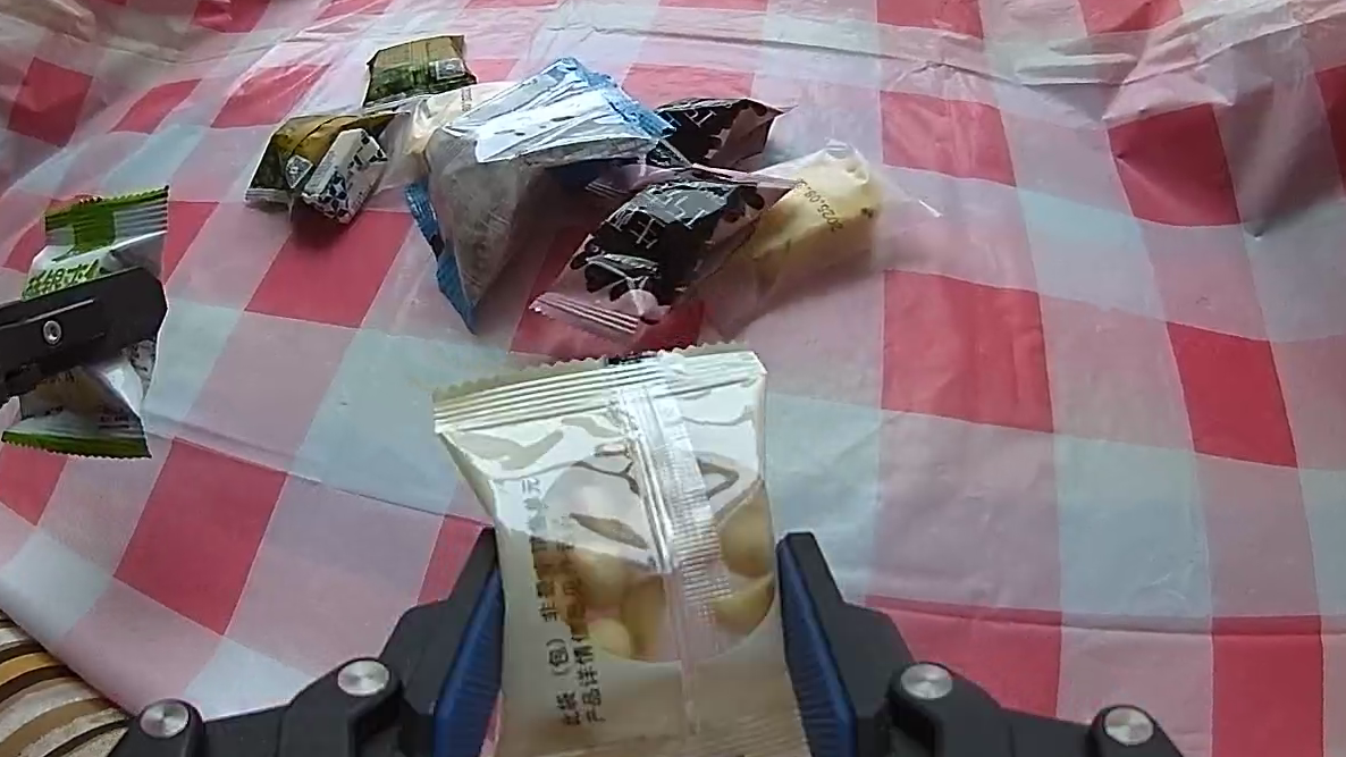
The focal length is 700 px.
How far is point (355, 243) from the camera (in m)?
0.25
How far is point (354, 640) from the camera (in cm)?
16.3
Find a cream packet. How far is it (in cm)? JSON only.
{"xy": [615, 479], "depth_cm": 11.6}
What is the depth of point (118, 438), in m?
0.13
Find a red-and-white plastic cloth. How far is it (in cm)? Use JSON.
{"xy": [1158, 438], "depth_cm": 18.0}
